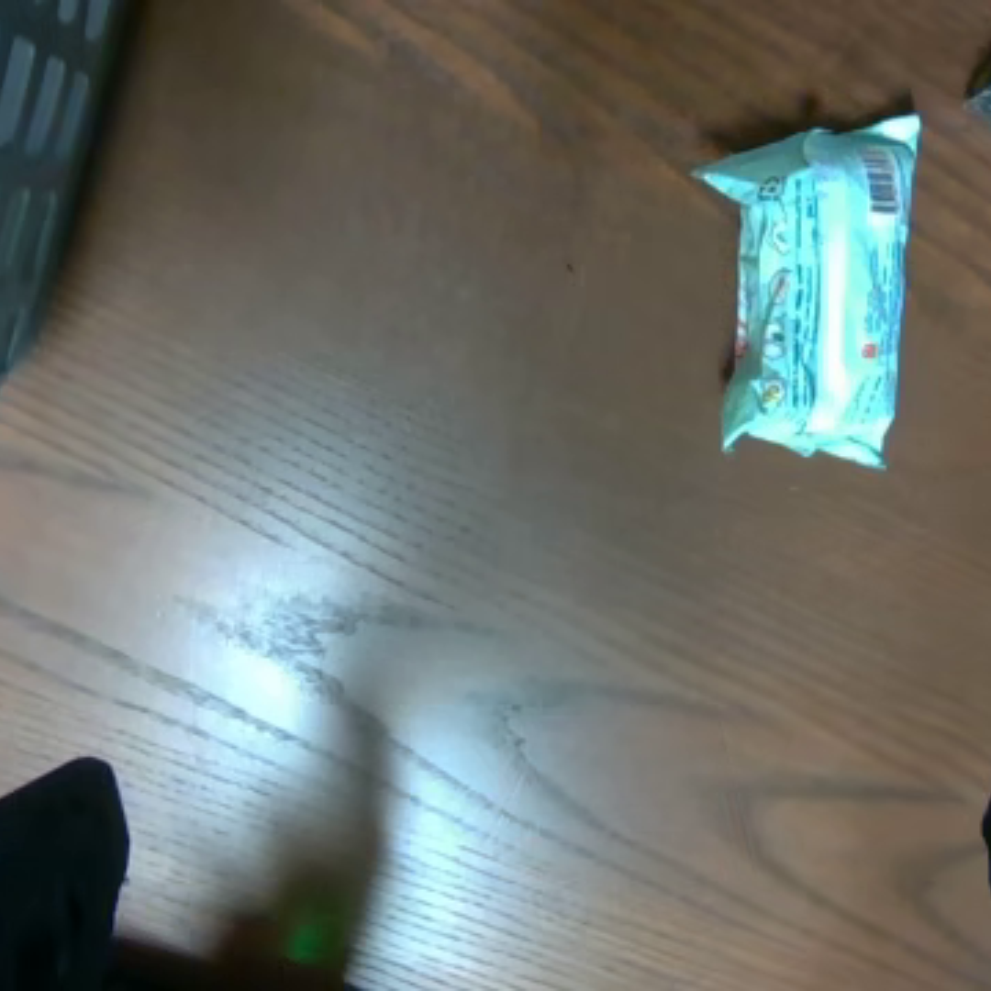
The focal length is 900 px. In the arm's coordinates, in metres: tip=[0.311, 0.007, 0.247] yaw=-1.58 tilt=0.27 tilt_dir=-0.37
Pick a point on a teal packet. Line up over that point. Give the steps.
Teal packet: at (821, 188)
Going straight down, the gripper lands at: (481, 451)
Gap right in the picture ≈ 0.113 m
Gap up in the picture ≈ 0.095 m
Picture right, in the arm's axes = (cos(yaw), sin(yaw)) = (cos(-1.58), sin(-1.58)) = (-0.009, -1.000)
Picture up, in the arm's axes = (-sin(yaw), cos(yaw)) = (1.000, -0.009)
Move = gap right × picture right + gap up × picture up = 0.113 × (-0.009, -1.000) + 0.095 × (1.000, -0.009) = (0.094, -0.114) m
New position = tip + move = (0.311, 0.007) + (0.094, -0.114) = (0.405, -0.107) m
Length of the move = √(0.094² + (-0.114)²) = 0.148 m
Already lined up (within 0.02 m)? 0.148 ≥ 0.02, so no
